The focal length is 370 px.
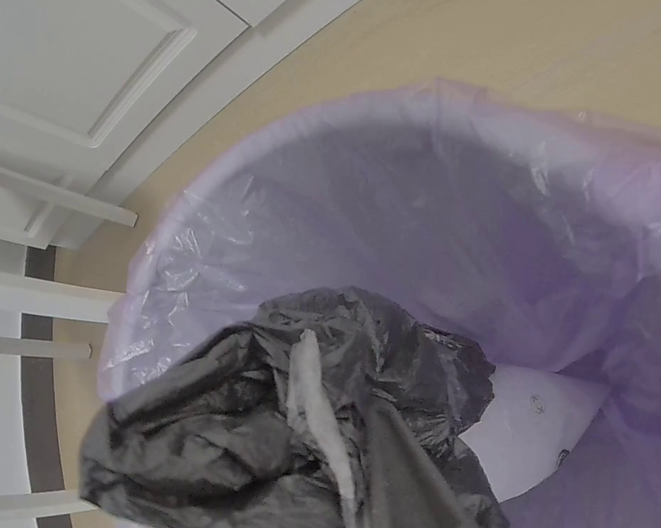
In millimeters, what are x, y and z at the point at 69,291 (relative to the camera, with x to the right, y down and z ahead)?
(-254, 33, 316)

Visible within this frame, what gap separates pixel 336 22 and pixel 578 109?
35.3 centimetres

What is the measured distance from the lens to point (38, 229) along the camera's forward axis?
0.722m

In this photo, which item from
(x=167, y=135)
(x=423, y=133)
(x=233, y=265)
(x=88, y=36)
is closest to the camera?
(x=423, y=133)

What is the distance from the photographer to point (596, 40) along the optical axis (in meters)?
0.254

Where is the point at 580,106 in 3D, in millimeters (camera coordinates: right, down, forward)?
(223, -133, 263)

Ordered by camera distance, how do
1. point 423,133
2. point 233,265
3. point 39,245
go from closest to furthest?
1. point 423,133
2. point 233,265
3. point 39,245

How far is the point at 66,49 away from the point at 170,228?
0.448 meters

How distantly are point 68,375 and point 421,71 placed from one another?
1026mm

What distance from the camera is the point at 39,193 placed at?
1.732 ft

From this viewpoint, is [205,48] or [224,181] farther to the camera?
[205,48]

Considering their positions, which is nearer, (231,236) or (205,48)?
(231,236)

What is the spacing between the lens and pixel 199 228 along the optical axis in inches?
5.83

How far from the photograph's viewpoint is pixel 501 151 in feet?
0.256

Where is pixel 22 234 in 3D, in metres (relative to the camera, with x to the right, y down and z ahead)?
(-0.740, -0.049, 0.722)

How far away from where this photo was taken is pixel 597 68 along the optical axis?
25.4cm

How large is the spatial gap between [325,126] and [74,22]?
46.9 centimetres

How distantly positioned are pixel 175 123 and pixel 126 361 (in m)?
0.525

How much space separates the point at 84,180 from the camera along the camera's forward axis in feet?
2.043

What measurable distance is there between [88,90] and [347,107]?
21.18 inches

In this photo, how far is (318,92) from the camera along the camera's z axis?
45.0 centimetres

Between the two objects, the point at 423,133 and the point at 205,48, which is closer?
the point at 423,133

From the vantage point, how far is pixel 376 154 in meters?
0.107
